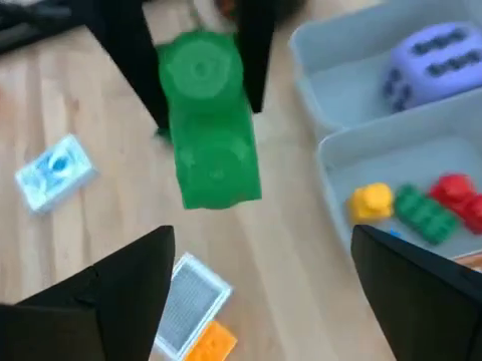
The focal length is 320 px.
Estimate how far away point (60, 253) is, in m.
0.396
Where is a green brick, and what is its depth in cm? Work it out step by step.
Position in the image: (421, 212)
Opposite edges: (412, 228), (434, 201)
Size in pixels = √((434 - 412)² + (228 - 201)²) = 35 px
True size ≈ 3.5 cm
Distance from the camera = focal length × true size / size in pixels = 320 × 3.5 / 35 = 32.0 cm
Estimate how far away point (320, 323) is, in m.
0.324
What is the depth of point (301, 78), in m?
0.353
